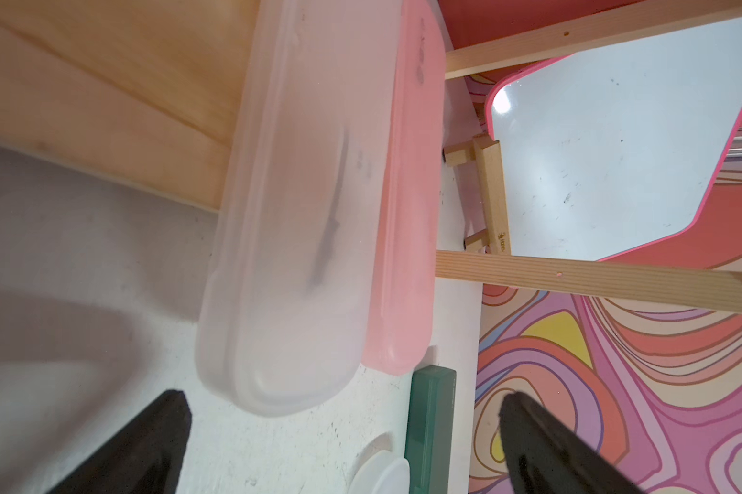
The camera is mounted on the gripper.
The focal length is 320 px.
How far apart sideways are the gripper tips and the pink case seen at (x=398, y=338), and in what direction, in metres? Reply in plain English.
It's 0.028 m right.
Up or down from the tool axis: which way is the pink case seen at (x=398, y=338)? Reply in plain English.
You'd move down.
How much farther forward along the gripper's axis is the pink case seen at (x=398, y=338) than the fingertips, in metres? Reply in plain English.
0.070 m from the fingertips.
